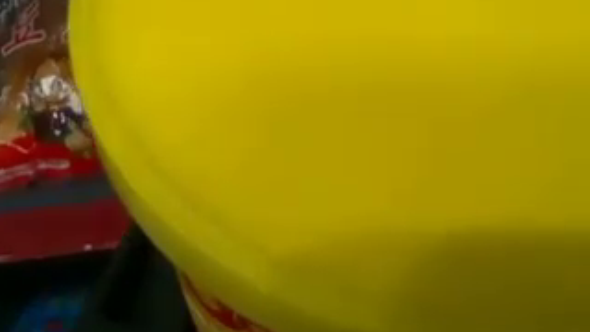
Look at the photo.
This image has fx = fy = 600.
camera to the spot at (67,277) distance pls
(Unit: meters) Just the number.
0.973
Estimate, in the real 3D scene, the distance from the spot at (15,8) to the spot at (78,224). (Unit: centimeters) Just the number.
21.5
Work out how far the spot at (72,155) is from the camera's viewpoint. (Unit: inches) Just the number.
19.4
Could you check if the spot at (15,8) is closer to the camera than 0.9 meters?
yes
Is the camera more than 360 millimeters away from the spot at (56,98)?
yes
